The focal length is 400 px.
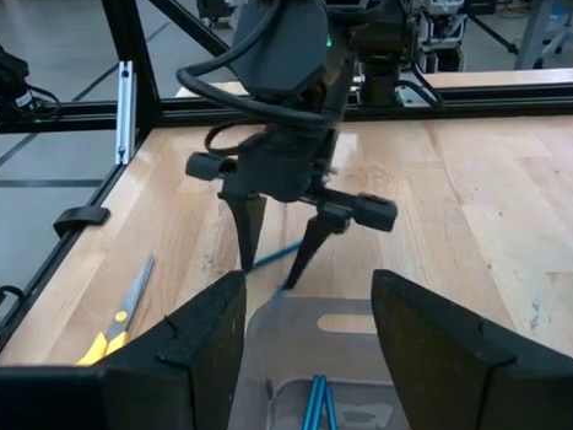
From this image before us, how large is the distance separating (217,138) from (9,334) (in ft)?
1.215

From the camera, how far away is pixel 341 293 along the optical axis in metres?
0.351

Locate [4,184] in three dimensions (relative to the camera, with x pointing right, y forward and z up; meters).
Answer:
(-1.541, 2.076, 0.164)

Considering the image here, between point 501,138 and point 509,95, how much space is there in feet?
0.388

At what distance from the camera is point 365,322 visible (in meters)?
0.258

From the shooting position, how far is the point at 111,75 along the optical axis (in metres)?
3.184

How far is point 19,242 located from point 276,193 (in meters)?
1.856

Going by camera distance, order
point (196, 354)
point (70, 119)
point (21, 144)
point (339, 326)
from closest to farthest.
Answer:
point (196, 354), point (339, 326), point (70, 119), point (21, 144)

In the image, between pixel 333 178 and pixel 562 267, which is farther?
pixel 333 178

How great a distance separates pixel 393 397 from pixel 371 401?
0.016m

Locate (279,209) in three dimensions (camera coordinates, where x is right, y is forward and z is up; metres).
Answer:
(-0.009, 0.449, 0.006)

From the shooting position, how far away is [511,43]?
10.590 ft

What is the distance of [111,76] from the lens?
3174 mm

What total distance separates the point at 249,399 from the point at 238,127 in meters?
0.445

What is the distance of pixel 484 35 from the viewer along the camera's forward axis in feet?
11.662

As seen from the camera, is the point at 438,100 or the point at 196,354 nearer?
the point at 196,354

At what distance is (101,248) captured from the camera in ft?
1.355

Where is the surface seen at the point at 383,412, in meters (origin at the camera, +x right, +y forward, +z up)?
(0.065, 0.269, -0.134)

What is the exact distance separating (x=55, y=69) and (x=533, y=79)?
3.733m

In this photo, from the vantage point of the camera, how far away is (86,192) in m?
1.975

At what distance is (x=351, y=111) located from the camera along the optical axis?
0.603 m

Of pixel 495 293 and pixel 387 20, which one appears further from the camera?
pixel 387 20

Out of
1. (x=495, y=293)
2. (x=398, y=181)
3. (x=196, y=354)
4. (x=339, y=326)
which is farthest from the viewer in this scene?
(x=398, y=181)
